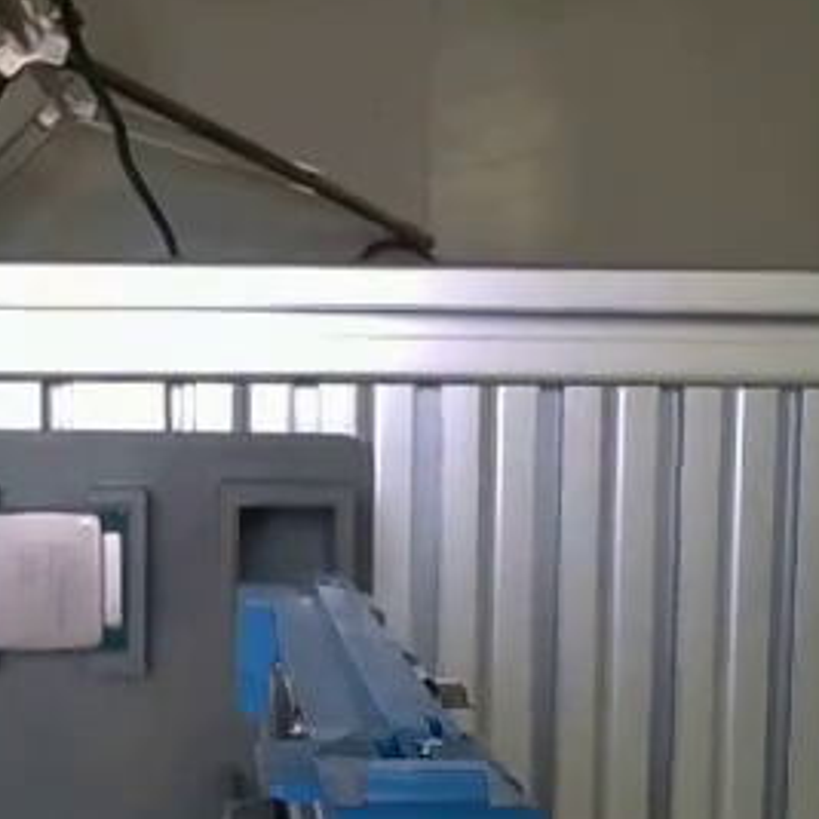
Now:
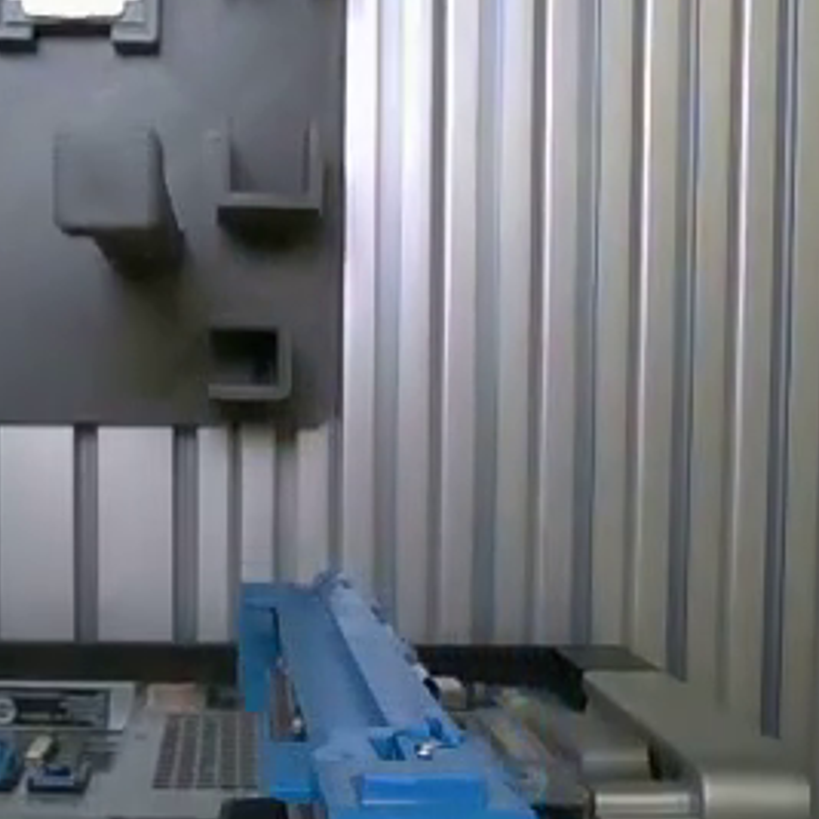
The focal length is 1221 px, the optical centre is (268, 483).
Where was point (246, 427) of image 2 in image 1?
out of view
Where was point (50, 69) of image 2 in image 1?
[15, 695]
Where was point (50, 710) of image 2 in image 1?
out of view
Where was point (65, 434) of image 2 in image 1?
out of view
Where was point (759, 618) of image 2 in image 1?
out of view
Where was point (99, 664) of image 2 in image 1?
out of view
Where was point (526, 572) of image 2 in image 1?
out of view
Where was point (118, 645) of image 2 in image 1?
out of view
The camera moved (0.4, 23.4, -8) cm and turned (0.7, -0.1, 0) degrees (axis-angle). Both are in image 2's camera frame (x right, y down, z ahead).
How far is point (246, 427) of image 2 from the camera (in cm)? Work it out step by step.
Match in image 1: out of view, so can't triangulate
Depth by eye ≈ 48.3 cm
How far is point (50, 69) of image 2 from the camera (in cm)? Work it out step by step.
Match in image 1: (15, 695)
Lens distortion: small
Corrected for the turn = (15, 695) rotated by (-0.7, 0.1, 0) degrees = (17, 710)
Shift in y = 710 − 69 = 641 px
Pixels from centre = 710 − 483 = 227 px
Depth = (focal length × move down − pixels from centre × move ahead) ÷ shift = (1221 × 23.4 − 227 × (-8)) ÷ 641 = (28571.4 − (-1816)) ÷ 641 = 30387.4 ÷ 641 = 47.4 cm
